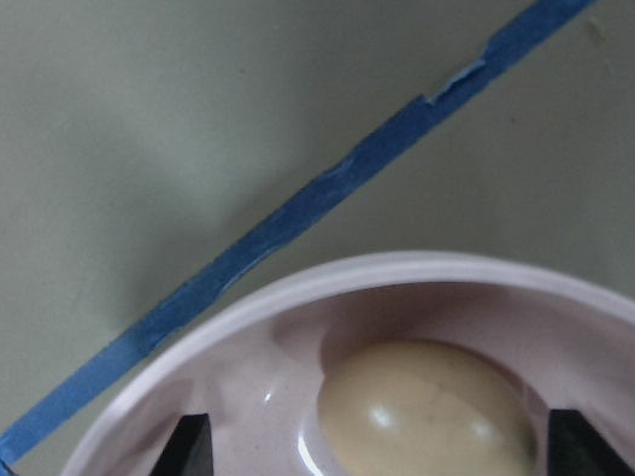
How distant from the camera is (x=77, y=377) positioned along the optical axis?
17.2 cm

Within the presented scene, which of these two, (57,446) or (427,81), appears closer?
(427,81)

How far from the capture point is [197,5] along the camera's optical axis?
0.15m

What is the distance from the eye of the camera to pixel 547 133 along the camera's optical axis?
156mm

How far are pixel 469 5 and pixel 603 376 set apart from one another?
0.359ft

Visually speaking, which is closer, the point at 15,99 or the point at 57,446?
the point at 15,99

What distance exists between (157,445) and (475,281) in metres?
0.11

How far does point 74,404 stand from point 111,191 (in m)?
0.07

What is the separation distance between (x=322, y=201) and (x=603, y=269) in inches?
3.43

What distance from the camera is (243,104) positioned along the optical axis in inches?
6.03

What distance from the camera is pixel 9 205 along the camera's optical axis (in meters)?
0.16

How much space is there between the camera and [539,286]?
159 mm

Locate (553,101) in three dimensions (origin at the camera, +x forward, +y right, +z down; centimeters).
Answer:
(15.4, 6.6, -3.8)

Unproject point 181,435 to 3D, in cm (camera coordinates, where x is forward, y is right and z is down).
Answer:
(13.4, -3.2, 4.7)

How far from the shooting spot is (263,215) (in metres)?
0.16

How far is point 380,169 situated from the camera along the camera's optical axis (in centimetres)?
15.7

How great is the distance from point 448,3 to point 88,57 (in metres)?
0.10

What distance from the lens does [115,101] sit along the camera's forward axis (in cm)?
15.3

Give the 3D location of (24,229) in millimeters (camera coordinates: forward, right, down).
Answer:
(161, -83, -2)

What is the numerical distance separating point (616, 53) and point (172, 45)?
0.399 feet
